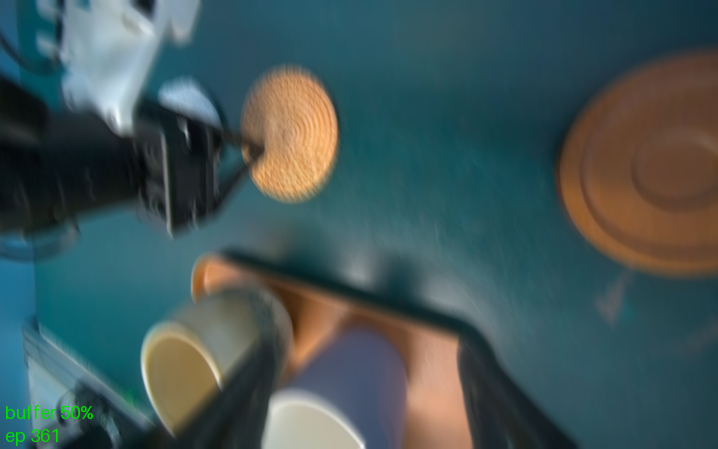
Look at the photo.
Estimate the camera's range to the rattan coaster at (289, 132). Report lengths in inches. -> 9.0
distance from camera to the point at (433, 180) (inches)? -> 7.5
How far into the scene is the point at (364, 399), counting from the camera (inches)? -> 5.9
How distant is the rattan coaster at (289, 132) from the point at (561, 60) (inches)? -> 8.0
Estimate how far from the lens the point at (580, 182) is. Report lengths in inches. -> 6.0
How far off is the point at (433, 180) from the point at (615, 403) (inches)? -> 7.1
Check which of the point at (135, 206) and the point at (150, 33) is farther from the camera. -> point at (135, 206)
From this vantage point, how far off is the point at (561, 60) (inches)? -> 6.2
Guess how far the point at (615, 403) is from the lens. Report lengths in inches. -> 6.5
